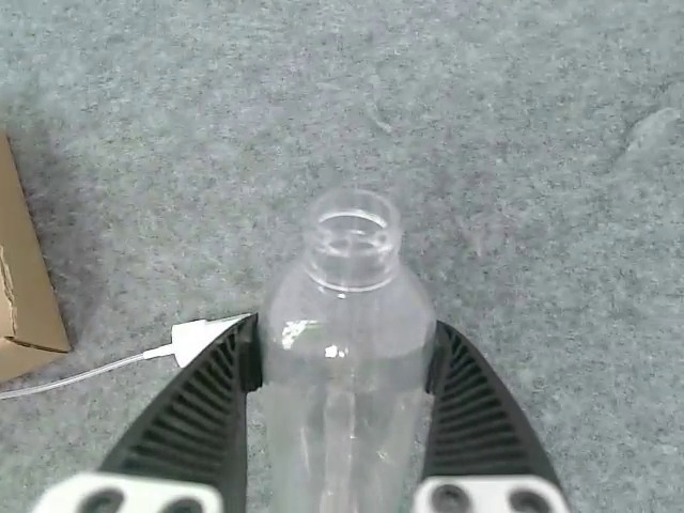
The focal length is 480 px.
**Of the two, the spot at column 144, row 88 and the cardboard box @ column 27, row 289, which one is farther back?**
spot at column 144, row 88

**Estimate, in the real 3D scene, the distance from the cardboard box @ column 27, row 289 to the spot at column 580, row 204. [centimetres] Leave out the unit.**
31.4

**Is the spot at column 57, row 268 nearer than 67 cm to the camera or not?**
Yes.

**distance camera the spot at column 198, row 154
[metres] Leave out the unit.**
0.306

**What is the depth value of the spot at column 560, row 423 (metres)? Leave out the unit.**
0.263

